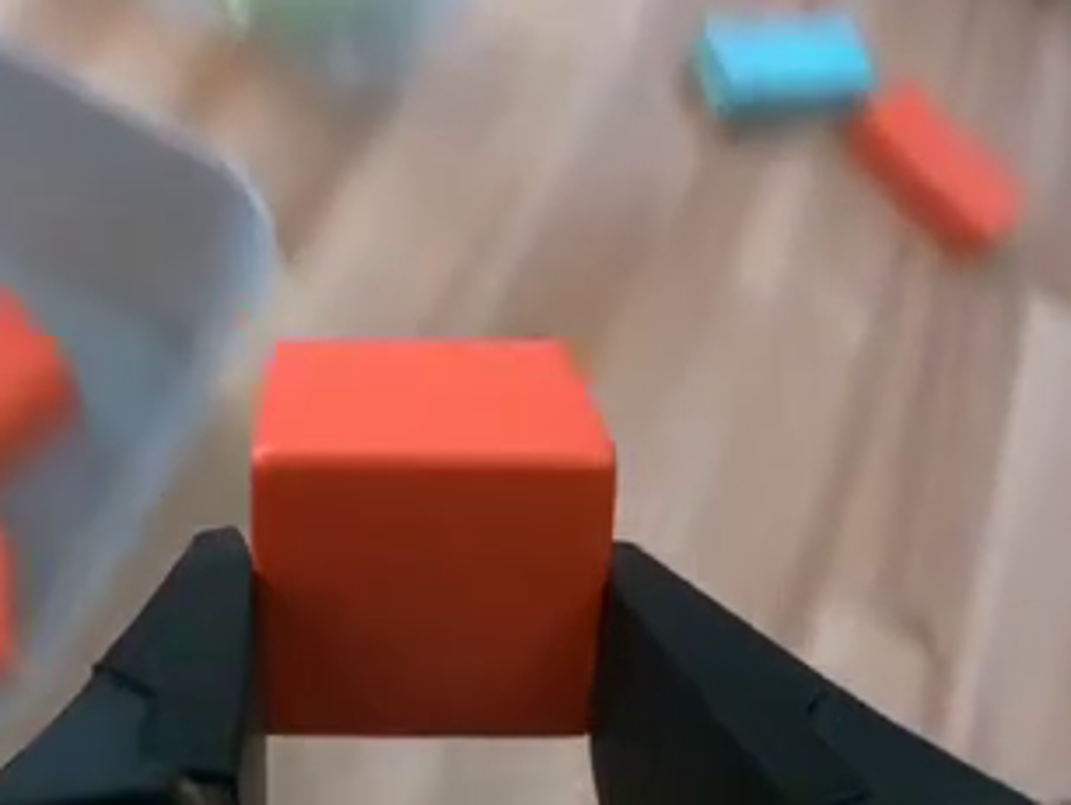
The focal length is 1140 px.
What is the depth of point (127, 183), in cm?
26.4
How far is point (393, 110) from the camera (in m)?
0.359
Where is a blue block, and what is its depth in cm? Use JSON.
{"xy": [785, 64], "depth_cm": 38.5}
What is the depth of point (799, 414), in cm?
34.5
